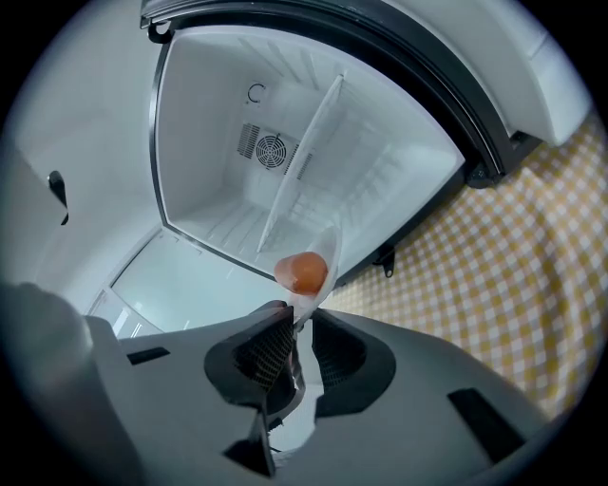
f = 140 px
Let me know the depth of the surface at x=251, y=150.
0.331 meters

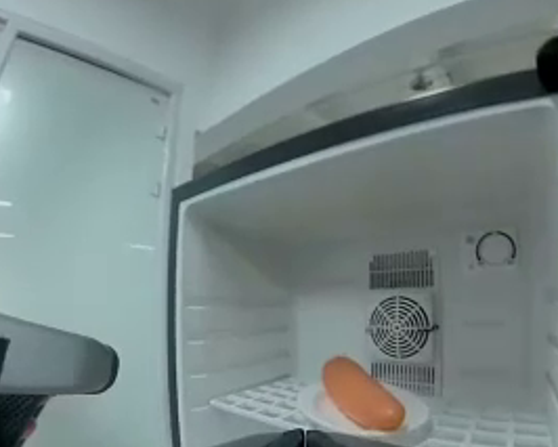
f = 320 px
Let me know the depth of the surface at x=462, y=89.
0.184 meters

